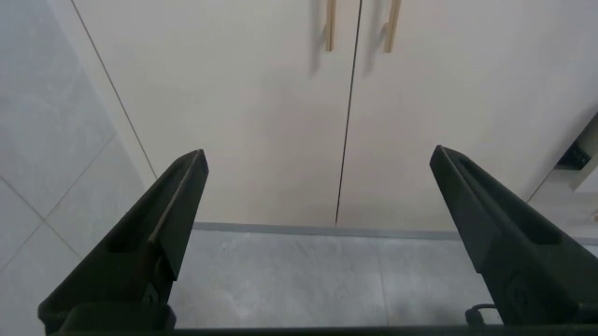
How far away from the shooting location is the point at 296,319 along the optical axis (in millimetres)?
682

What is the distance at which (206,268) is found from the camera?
771 mm

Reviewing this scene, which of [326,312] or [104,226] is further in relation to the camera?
[326,312]

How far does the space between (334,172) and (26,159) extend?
474 millimetres

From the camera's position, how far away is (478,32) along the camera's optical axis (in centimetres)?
40.2

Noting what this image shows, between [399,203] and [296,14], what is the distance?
0.441 m

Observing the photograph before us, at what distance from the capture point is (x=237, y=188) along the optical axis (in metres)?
0.644

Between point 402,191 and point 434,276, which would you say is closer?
point 402,191

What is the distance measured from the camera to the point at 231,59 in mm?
446

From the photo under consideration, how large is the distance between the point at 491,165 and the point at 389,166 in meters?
0.188

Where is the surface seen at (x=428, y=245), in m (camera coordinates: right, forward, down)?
(0.353, 0.814, 0.202)

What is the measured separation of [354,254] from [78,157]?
0.635 m

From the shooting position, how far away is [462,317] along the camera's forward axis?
0.683 m

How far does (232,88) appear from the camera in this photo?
0.480 meters

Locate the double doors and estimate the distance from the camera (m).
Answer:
(242, 111), 0.510 m

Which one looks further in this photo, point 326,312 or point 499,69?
point 326,312

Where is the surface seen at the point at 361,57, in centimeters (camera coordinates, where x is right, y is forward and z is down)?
(9.2, 43.6, -16.1)

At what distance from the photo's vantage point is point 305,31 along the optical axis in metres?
0.413
